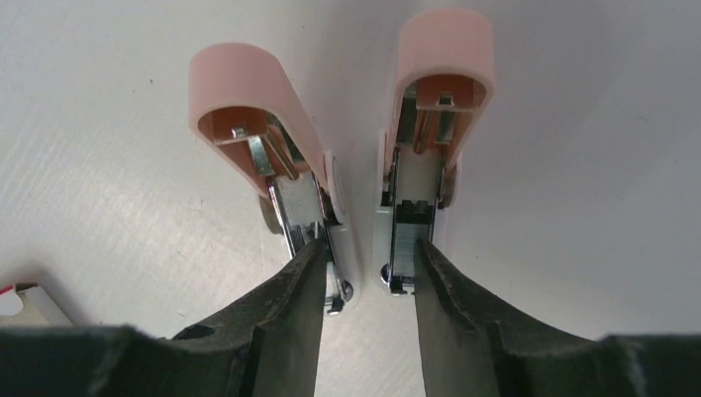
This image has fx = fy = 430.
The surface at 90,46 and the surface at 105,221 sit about 66 millimetres from each other.
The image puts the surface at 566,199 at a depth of 160 millimetres.
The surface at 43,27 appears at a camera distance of 157 millimetres.
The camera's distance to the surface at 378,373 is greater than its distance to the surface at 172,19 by 28 millimetres.
